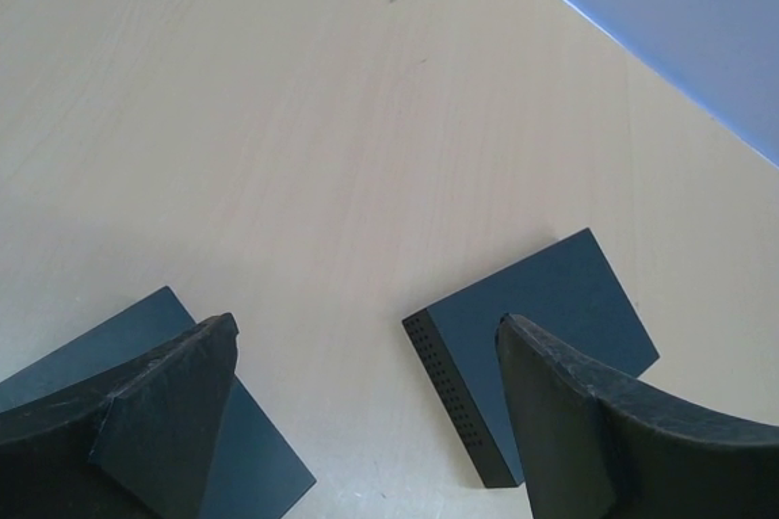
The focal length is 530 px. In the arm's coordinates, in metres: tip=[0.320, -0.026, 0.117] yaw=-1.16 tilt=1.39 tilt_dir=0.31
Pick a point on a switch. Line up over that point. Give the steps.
Switch: at (554, 293)
Going straight down, the gripper lands at: (256, 403)
Gap right in the picture ≈ 0.167 m
Gap up in the picture ≈ 0.078 m
Picture right, in the arm's axes = (cos(yaw), sin(yaw)) = (cos(-1.16), sin(-1.16)) = (0.399, -0.917)
Picture up, in the arm's axes = (-sin(yaw), cos(yaw)) = (0.917, 0.399)
Move = gap right × picture right + gap up × picture up = 0.167 × (0.399, -0.917) + 0.078 × (0.917, 0.399) = (0.138, -0.122) m
Target = tip + move = (0.320, -0.026) + (0.138, -0.122) = (0.458, -0.148) m
Distance to move = √(0.138² + (-0.122)²) = 0.184 m
Lined up already (within 0.02 m)? 0.184 ≥ 0.02, so no
